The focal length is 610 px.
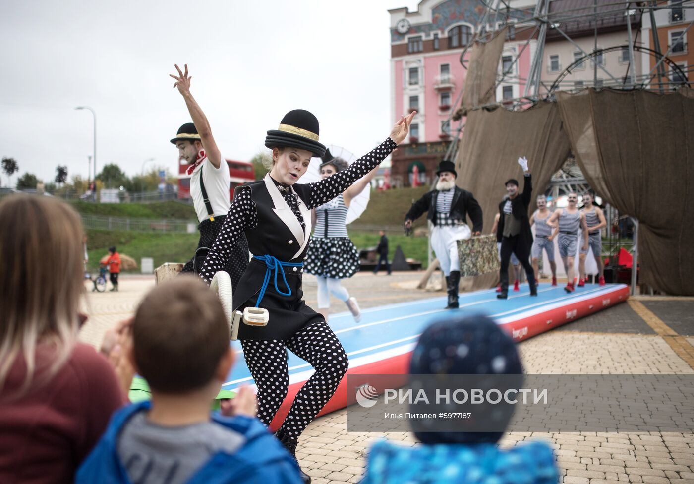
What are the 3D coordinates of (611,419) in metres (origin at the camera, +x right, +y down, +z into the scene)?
(1.98, 1.33, 4.58)

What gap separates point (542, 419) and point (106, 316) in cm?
984

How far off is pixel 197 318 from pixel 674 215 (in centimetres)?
1435

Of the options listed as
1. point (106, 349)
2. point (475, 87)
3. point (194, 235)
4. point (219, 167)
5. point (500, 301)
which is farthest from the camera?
point (194, 235)

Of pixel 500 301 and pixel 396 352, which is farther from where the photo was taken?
pixel 500 301

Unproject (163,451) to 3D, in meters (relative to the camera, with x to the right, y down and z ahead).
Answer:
(-0.41, 0.47, 1.38)

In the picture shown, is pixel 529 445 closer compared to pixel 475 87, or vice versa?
pixel 529 445

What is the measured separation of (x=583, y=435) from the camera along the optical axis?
423cm

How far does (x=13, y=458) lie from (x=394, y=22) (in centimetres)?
6168

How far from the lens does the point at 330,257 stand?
7477 mm

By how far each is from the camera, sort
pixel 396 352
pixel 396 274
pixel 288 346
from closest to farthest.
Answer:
pixel 288 346, pixel 396 352, pixel 396 274

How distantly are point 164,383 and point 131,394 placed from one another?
2.19 metres

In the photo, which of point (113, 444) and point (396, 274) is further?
point (396, 274)

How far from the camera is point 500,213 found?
1152 cm

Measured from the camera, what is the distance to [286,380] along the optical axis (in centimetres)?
340

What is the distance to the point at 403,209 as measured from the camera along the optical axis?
5519 centimetres

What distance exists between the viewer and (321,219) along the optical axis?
7.66 m

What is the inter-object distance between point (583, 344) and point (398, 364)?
11.2 feet

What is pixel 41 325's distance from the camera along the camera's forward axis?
151cm

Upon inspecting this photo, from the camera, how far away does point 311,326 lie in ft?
11.1

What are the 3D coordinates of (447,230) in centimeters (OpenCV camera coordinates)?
(156, -17, 948)

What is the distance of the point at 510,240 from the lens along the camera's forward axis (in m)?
11.3

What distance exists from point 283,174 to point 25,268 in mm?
2115
